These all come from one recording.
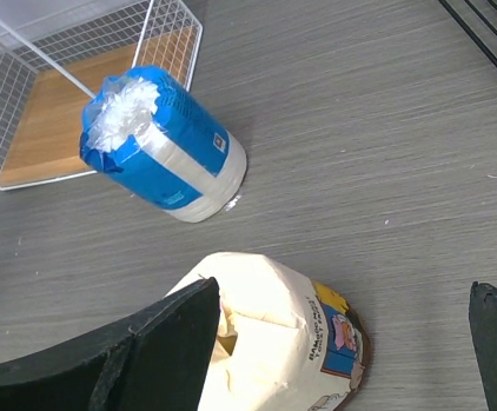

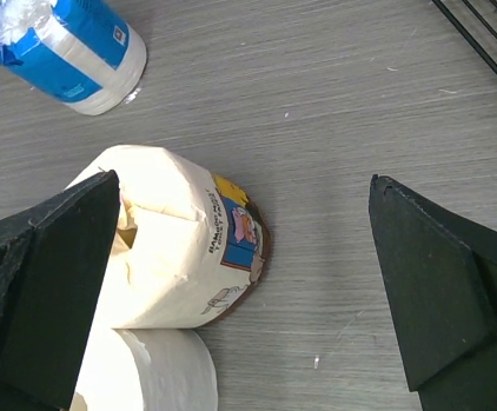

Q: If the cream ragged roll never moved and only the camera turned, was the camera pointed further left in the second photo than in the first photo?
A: no
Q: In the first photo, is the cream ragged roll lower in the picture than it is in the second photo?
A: yes
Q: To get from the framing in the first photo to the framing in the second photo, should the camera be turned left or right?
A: right
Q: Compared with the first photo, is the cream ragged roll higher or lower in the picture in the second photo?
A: higher
